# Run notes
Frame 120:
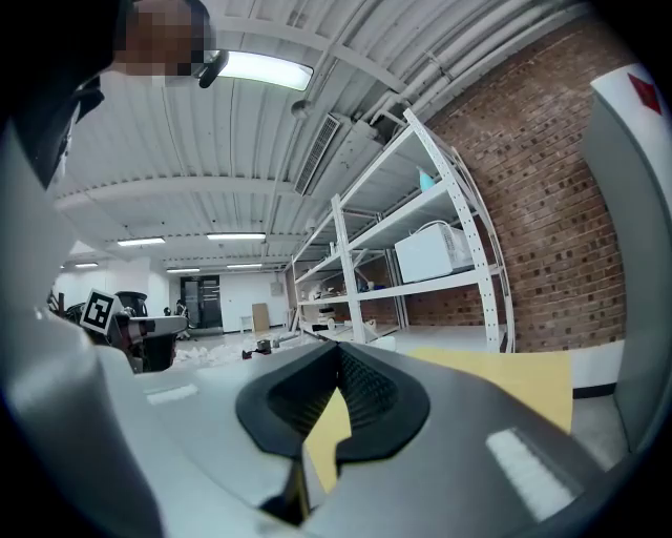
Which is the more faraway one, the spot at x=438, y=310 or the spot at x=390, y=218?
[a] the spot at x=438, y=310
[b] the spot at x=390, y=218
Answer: a
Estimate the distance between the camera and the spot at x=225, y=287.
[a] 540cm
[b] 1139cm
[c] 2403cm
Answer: a
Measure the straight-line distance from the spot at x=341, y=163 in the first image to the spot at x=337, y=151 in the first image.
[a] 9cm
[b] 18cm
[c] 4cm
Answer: b
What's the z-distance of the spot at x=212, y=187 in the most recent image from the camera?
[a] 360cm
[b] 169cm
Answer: b
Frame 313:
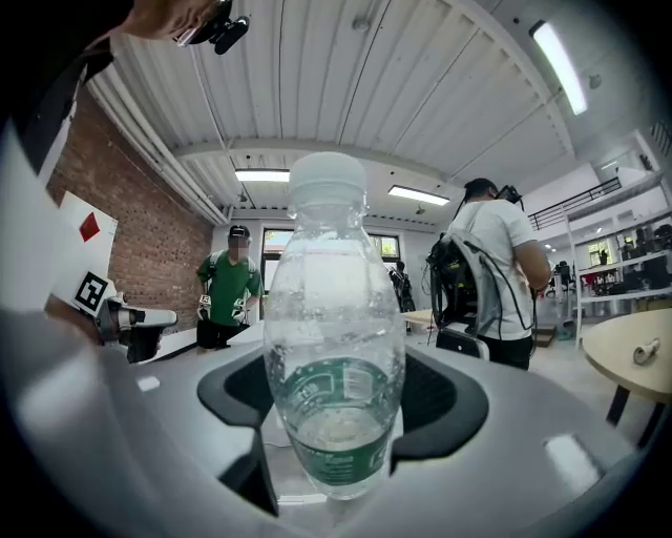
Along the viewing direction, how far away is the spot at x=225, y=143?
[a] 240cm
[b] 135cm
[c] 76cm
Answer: b
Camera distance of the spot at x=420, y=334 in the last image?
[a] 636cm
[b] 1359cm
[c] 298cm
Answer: c
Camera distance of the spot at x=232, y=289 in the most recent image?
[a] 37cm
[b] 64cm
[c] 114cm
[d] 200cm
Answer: c
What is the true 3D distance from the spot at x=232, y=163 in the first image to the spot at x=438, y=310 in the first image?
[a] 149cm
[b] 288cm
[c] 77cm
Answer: b
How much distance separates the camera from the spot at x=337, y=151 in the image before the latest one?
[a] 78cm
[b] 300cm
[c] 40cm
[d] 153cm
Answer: d
